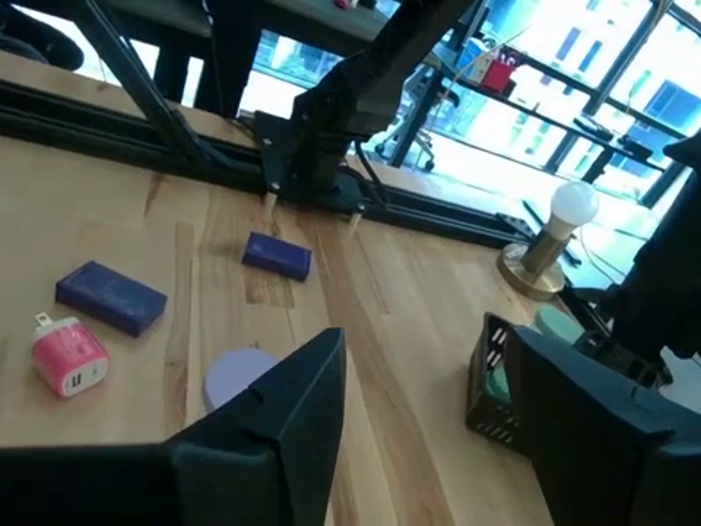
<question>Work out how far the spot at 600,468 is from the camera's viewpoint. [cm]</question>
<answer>I'd say 6.5 centimeters.</answer>
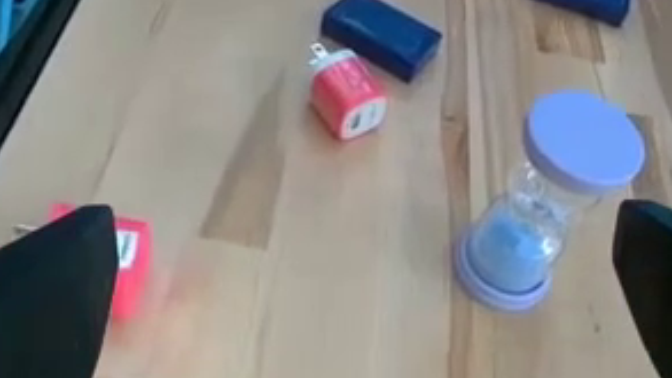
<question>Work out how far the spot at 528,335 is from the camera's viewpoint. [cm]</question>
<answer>I'd say 33.8 centimeters.</answer>
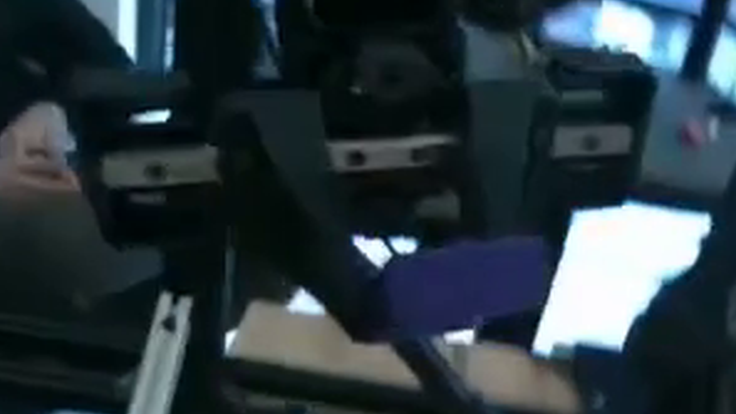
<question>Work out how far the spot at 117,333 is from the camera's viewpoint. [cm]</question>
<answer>I'd say 63.2 centimeters.</answer>
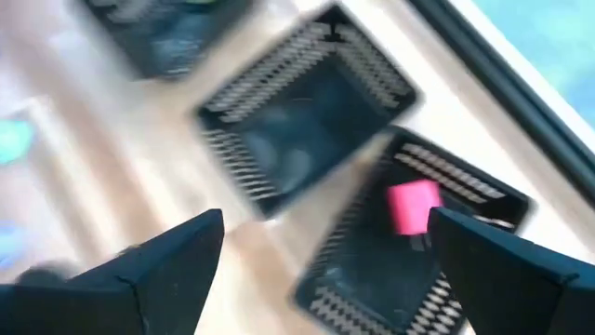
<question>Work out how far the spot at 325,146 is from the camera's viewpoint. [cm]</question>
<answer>I'd say 28.2 centimeters.</answer>
